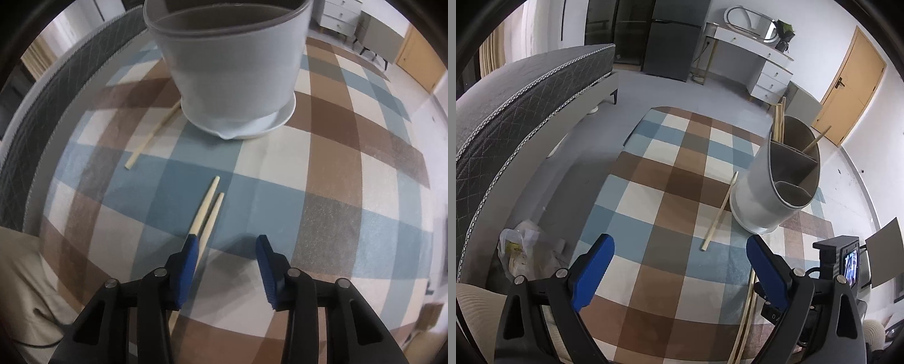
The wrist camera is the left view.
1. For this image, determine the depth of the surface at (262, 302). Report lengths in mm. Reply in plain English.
The surface at (262, 302) lies at roughly 113 millimeters from the camera.
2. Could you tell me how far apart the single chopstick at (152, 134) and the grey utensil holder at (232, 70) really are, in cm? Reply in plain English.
The segment joining the single chopstick at (152, 134) and the grey utensil holder at (232, 70) has a length of 11.9 centimeters.
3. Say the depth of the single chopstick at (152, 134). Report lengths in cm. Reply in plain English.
The distance between the lens and the single chopstick at (152, 134) is 16.4 centimeters.
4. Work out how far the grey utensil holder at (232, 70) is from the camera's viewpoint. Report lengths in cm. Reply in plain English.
The distance between the lens and the grey utensil holder at (232, 70) is 7.9 centimeters.
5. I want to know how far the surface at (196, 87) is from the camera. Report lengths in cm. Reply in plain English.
In this image, the depth of the surface at (196, 87) is roughly 9.8 centimeters.
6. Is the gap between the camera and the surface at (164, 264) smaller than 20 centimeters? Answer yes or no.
yes
